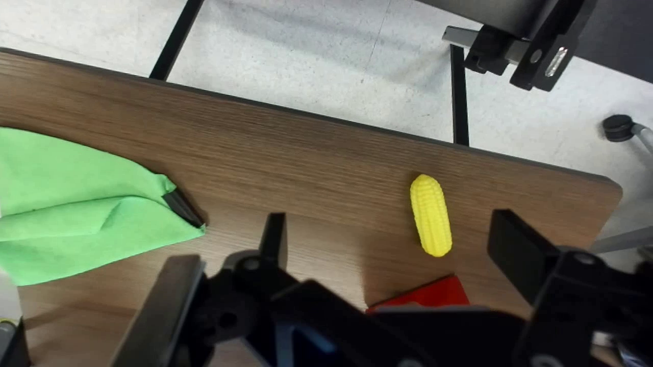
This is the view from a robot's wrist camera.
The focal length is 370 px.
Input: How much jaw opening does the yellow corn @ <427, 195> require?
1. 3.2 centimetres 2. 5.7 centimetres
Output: 1
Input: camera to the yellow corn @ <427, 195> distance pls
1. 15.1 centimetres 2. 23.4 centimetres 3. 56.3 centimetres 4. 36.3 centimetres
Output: 4
